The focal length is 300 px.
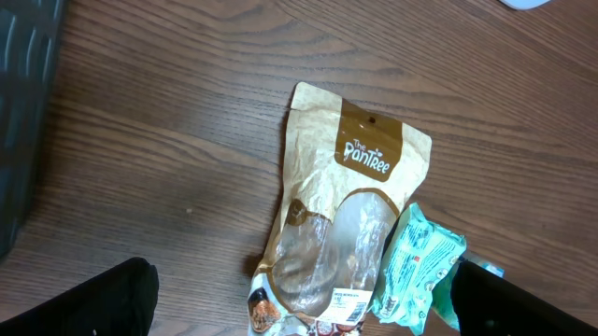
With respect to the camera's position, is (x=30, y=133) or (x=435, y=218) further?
(x=435, y=218)

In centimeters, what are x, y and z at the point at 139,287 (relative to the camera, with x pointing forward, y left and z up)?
(9.0, 4.8, -3.6)

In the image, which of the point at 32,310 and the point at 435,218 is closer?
the point at 32,310

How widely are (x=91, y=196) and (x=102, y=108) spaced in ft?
0.224

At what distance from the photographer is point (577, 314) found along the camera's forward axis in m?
0.434

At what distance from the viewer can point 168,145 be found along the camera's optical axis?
0.245 meters

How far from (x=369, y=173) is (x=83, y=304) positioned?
234mm

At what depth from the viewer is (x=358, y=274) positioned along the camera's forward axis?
279 mm

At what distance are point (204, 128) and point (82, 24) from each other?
11.1cm

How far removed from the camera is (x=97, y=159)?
23.1 cm

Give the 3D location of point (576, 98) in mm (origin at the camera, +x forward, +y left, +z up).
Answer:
(375, -344, 87)

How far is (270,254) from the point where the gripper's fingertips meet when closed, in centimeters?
17.5

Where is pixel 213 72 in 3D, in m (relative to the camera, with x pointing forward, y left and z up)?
(0.248, 0.071, 0.078)

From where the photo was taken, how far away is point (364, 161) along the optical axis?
0.876ft

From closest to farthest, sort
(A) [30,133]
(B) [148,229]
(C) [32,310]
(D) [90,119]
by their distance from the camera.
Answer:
1. (C) [32,310]
2. (A) [30,133]
3. (D) [90,119]
4. (B) [148,229]

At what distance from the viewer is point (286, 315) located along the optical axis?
10.31 inches

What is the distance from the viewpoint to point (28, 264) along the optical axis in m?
0.227

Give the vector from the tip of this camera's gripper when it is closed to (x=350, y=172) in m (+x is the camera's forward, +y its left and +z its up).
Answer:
(0.168, -0.045, 0.030)

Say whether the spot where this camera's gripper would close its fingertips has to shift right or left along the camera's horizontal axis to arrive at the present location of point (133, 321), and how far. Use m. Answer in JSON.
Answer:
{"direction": "left", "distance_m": 0.048}

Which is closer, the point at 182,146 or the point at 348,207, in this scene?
the point at 182,146

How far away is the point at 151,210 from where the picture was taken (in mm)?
248

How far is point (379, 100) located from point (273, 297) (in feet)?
0.675

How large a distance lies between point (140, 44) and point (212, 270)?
0.638 feet

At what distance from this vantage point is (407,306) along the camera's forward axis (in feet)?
0.998

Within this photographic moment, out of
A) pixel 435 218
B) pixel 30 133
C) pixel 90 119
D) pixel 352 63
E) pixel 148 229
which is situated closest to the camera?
pixel 30 133

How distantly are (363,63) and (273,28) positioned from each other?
89 mm

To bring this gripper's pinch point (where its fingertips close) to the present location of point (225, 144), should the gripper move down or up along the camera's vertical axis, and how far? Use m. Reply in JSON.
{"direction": "up", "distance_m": 0.054}
